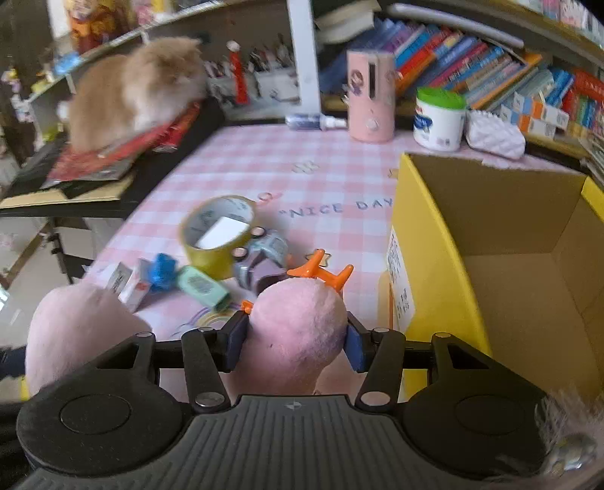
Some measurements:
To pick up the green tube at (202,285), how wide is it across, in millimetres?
25 millimetres
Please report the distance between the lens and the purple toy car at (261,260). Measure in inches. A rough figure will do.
10 inches
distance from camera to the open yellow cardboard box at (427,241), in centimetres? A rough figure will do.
16 centimetres
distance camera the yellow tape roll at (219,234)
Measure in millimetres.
292 millimetres
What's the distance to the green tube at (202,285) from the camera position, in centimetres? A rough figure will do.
25 centimetres
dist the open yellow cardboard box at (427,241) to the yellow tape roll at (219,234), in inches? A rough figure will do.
8 inches
